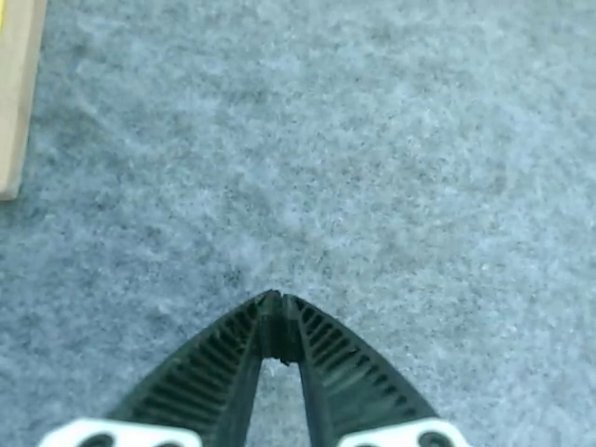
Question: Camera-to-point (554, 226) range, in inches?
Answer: About 6.4 inches.

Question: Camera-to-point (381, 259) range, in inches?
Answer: About 6.0 inches.

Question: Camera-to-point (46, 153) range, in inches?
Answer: About 5.7 inches.

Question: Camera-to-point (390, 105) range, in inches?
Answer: About 6.5 inches.

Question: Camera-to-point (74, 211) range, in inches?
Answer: About 5.6 inches.

